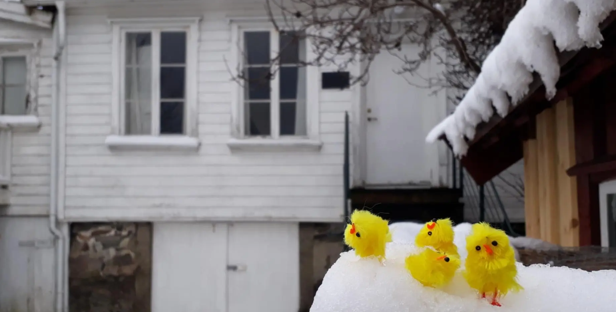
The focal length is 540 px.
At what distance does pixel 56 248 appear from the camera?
26.0ft

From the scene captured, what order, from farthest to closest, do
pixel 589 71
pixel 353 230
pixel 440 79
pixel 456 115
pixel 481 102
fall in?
pixel 440 79
pixel 456 115
pixel 481 102
pixel 589 71
pixel 353 230

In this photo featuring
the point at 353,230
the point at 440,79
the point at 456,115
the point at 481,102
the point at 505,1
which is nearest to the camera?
the point at 353,230

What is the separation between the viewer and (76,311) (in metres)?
7.96

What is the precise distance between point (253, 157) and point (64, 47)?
324cm

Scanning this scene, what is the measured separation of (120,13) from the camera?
7869 millimetres

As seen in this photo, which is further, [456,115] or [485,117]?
[456,115]

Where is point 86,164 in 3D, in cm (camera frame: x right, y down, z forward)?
(-324, 12, 785)

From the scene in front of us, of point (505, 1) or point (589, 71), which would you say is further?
point (505, 1)

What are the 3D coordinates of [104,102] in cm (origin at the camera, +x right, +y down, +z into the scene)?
(-298, -79, 788)

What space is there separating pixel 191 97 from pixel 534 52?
626 cm

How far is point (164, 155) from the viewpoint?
7740mm

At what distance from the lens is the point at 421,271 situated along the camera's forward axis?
3.70 feet

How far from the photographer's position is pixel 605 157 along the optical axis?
2793mm

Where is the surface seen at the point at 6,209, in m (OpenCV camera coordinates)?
(-4.51, 0.80, 8.00)

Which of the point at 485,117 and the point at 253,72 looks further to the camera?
the point at 253,72

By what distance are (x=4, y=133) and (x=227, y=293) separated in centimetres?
403

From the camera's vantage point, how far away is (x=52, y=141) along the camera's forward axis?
309 inches

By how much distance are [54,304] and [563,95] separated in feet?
25.0

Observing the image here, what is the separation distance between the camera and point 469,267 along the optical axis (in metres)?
1.16

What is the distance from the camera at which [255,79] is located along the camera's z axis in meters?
6.96

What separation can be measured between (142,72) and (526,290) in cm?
766

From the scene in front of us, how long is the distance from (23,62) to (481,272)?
866cm
